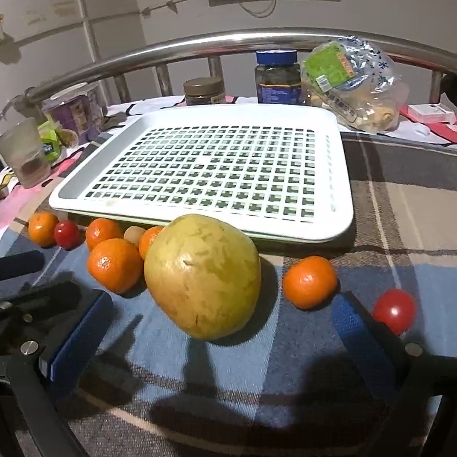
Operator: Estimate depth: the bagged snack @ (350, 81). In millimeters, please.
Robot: 322 mm.
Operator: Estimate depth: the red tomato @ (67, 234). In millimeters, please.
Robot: 235 mm.
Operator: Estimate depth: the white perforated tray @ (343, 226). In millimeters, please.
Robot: 173 mm.
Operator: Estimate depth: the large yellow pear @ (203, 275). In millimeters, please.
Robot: 132 mm.
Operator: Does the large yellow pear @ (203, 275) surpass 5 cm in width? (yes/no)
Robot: Yes.
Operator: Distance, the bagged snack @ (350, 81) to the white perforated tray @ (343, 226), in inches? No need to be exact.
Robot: The distance is about 11 in.
